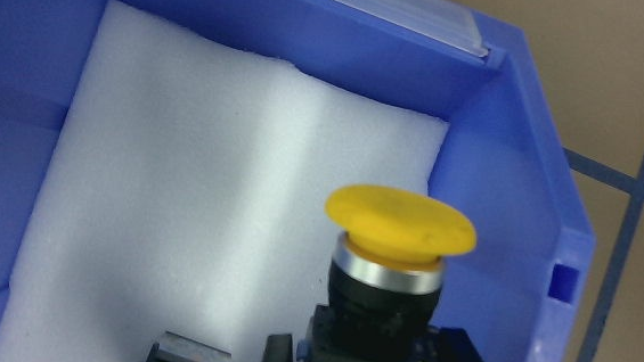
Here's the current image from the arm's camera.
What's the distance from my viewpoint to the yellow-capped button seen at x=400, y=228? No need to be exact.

5 inches

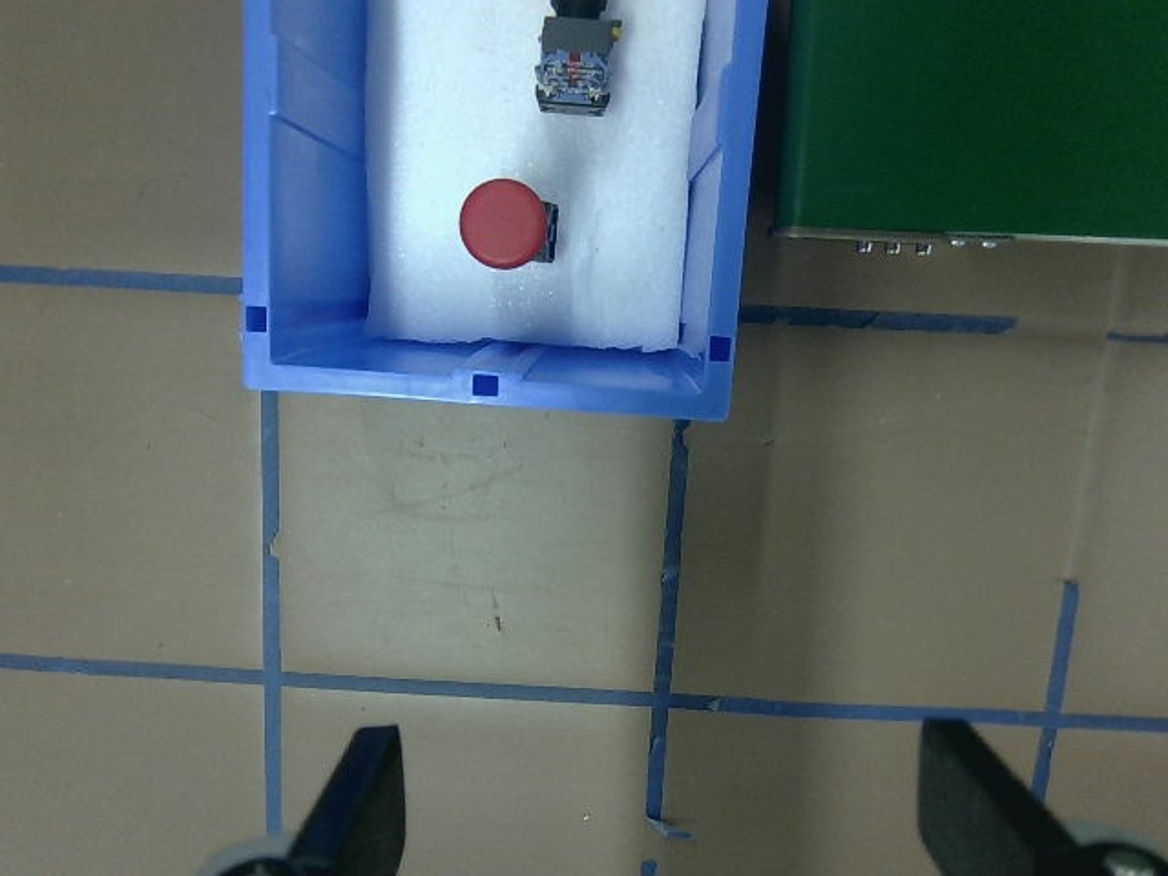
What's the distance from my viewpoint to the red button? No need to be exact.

14 inches

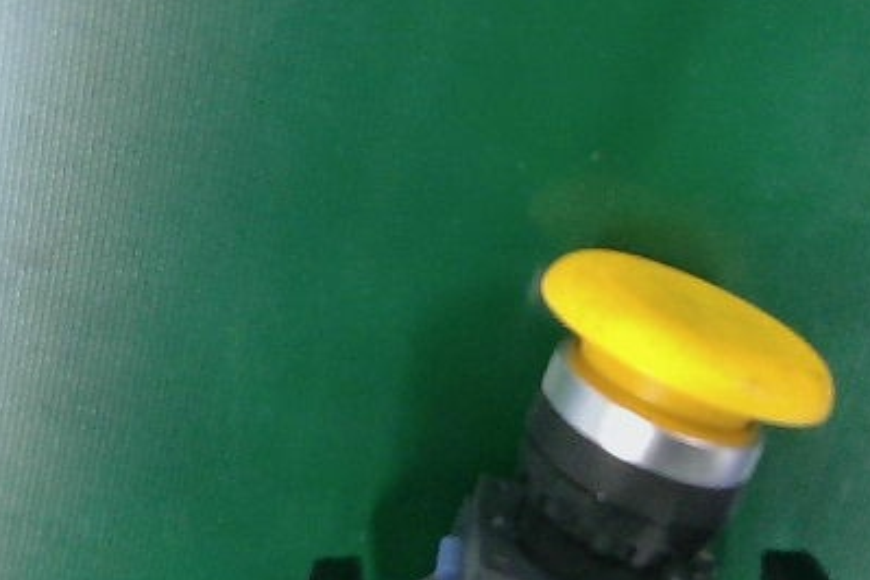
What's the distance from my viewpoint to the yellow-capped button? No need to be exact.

5 inches

